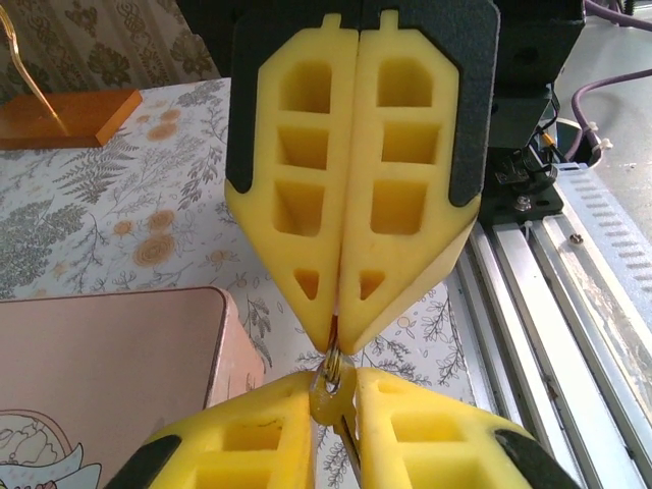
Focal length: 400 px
How far away does the surface at (x=400, y=330) sit from the point where this was shot? Reply in plain English.
The range from the camera to the surface at (x=400, y=330) is 11.1 in.

Of the thin silver U-shaped shackle seen at (x=331, y=361) and the surface at (x=556, y=161), which has the smaller depth? Reply in plain English.
From the camera's viewpoint, the closer of the thin silver U-shaped shackle seen at (x=331, y=361) and the surface at (x=556, y=161) is the thin silver U-shaped shackle seen at (x=331, y=361).

What's the z-distance of the surface at (x=51, y=346) from the camera? Reply in plain English.
The surface at (x=51, y=346) is at a depth of 8.2 in.

